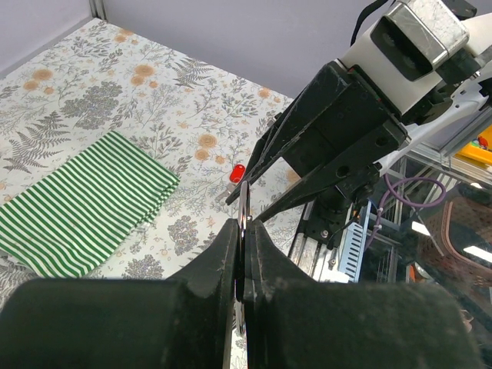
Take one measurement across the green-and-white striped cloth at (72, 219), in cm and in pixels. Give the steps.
Actual size ≈ 26.2 cm
Opposite edges: (17, 258), (156, 162)
Apparent size = √((156 - 17)² + (258 - 162)²) = 169 px
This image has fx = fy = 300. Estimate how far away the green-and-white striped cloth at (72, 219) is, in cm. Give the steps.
Distance = focal length · actual size / apparent size = 300 · 26.2 / 169 = 46.5 cm
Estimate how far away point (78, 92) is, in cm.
65.6
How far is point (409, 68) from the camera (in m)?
0.17
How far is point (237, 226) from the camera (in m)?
0.13
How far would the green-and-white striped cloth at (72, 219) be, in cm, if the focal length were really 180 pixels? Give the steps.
Distance = focal length · actual size / apparent size = 180 · 26.2 / 169 = 27.9 cm
